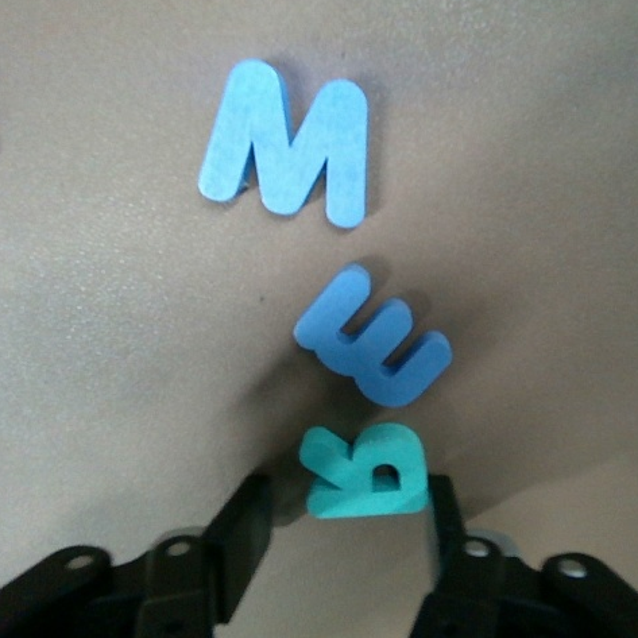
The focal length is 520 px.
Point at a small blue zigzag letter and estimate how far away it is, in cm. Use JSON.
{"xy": [250, 128], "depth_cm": 11.3}
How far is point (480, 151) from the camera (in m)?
0.123
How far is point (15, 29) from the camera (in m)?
0.114
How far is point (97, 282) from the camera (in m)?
0.132
